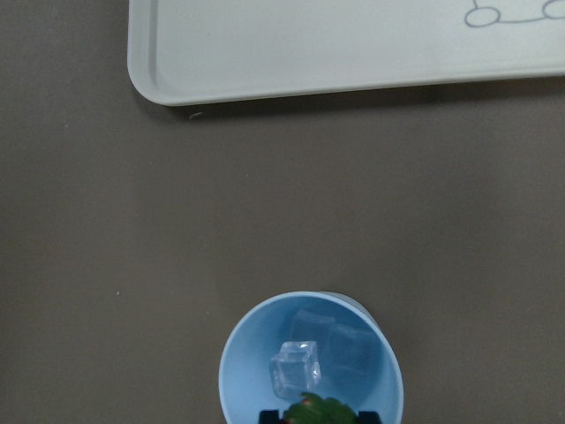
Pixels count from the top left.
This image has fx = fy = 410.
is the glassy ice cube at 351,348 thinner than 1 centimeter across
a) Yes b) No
b

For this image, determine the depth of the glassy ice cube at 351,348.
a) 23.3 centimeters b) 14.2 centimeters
a

